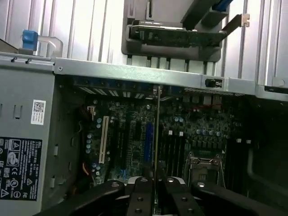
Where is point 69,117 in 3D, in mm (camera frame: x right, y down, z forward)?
(-105, 10, 250)

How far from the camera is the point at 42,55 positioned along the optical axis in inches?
13.52

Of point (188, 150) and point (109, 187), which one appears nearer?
point (109, 187)

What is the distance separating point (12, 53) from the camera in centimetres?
18.2

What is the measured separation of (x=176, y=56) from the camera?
1.206 ft

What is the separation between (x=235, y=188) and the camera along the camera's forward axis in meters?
0.35

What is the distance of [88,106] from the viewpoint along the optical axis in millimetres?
312

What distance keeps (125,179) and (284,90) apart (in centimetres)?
28.8

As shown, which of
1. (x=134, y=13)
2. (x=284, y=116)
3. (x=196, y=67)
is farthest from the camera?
(x=196, y=67)

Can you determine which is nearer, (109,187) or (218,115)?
(109,187)

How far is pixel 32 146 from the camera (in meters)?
0.19

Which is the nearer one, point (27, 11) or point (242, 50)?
point (27, 11)

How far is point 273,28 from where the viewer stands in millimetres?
391

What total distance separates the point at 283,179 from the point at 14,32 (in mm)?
543

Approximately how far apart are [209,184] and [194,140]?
0.849 ft

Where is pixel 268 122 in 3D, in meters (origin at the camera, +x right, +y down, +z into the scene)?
(0.226, 0.023, 0.316)

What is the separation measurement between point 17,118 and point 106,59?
0.694 ft

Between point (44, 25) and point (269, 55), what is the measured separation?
0.48 meters

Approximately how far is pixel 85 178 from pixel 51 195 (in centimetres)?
6.6

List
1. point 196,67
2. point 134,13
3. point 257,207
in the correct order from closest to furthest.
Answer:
point 257,207 → point 134,13 → point 196,67

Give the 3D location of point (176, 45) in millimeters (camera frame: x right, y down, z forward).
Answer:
(61, -122, 332)

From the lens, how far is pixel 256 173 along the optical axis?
338 millimetres

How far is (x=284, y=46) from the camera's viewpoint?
392mm
